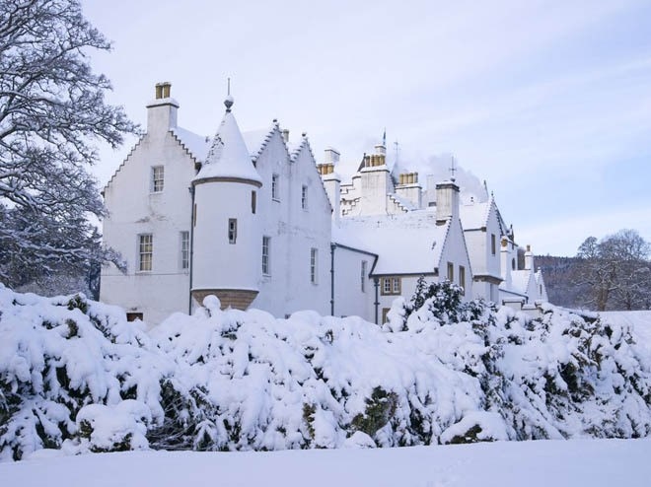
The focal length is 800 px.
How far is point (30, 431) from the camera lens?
33.6 ft

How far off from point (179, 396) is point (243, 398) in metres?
1.24

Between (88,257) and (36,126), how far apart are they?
4.65 meters

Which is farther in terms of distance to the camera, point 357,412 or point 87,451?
point 357,412

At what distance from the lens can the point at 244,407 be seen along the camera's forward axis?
1284 centimetres

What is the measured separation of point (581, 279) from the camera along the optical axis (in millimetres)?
76688

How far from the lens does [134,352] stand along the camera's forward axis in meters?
12.4

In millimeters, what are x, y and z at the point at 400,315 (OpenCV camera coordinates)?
(1914, 1839, 20234)

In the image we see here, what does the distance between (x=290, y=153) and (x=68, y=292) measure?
18358 millimetres

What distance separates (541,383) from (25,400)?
12.7 m

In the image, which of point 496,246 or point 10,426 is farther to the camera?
point 496,246

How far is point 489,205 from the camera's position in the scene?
5319cm

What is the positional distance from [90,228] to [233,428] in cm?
1670

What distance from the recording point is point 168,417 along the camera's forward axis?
39.6 ft

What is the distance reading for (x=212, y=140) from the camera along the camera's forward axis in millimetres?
33406

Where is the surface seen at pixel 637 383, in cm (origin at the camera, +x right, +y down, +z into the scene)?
(849, 382, 2169)

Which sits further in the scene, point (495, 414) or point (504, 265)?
point (504, 265)

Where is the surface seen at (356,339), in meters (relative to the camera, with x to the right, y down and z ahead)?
(0.65, 2.01, 16.69)

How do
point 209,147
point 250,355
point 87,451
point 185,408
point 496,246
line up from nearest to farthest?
point 87,451, point 185,408, point 250,355, point 209,147, point 496,246

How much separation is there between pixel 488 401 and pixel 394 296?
89.6 feet

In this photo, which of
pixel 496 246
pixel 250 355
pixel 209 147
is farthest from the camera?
pixel 496 246

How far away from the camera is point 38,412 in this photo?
1059cm

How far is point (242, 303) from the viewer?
31.8 metres
